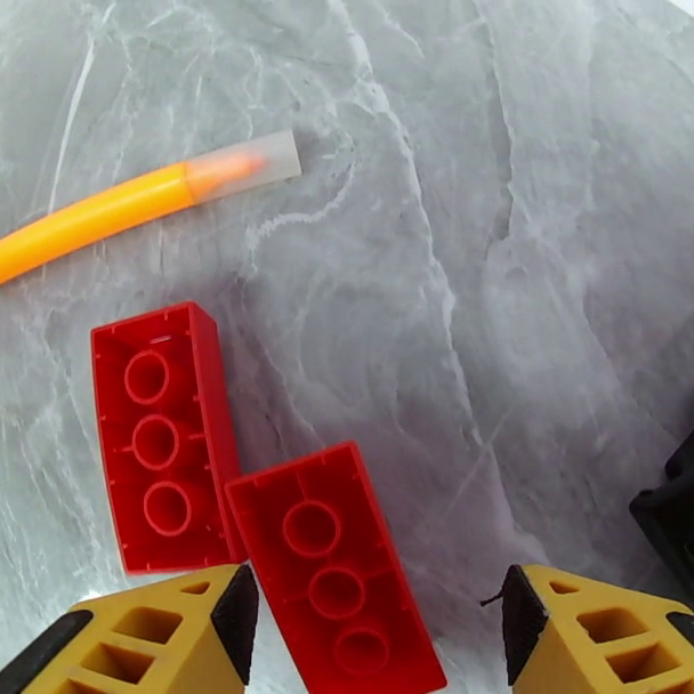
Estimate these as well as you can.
Input: The orange marker at column 158, row 193 — depth?
Output: 0.132 m.
Input: If we only count the gripper's forward direction, how far is the red lego at column 311, row 522 from the fingertips?
Output: 0.017 m.
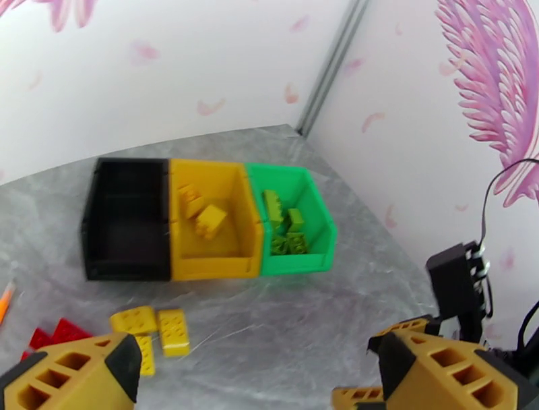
Input: The green bin at column 292, row 183 — depth?
Output: 0.510 m.
Input: If we only count the gripper's forward direction, how far is the yellow brick at column 145, row 340 from the fingertips?
Output: 0.130 m.
